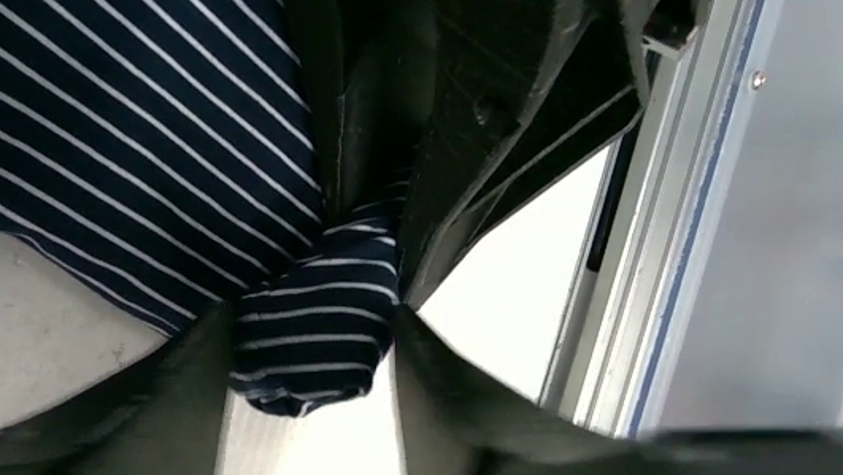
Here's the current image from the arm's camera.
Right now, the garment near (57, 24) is 8.3cm from the gripper tips.
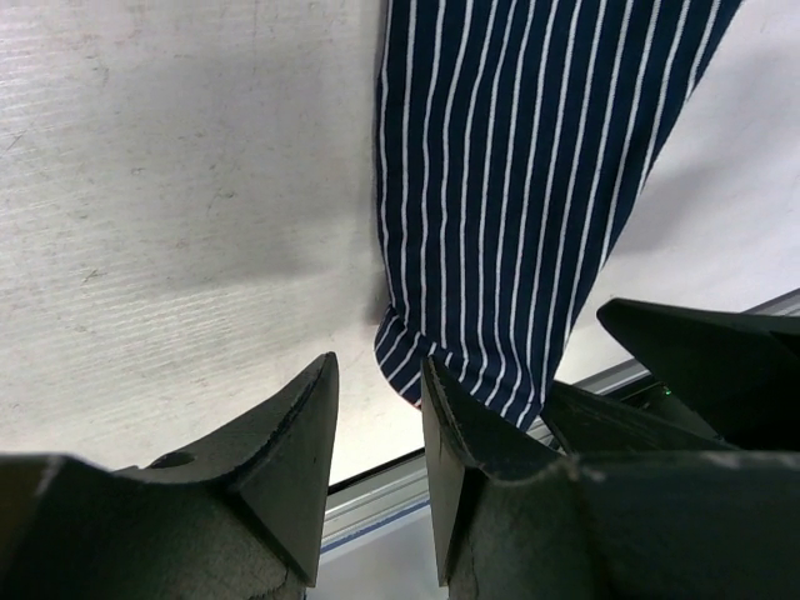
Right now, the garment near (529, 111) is 8.7cm from the gripper tips.
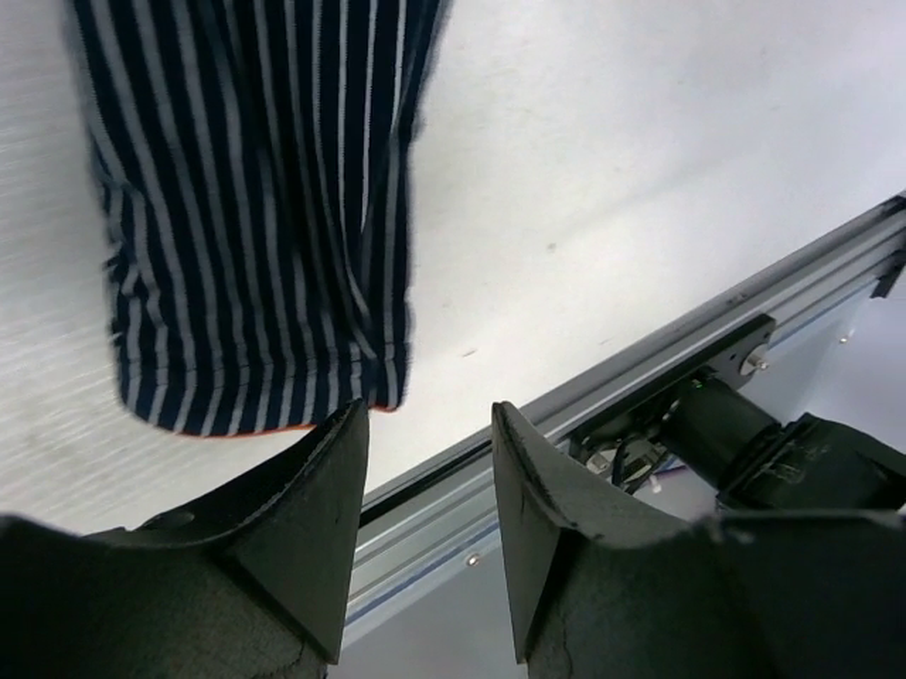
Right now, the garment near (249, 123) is 8.7cm from the gripper tips.
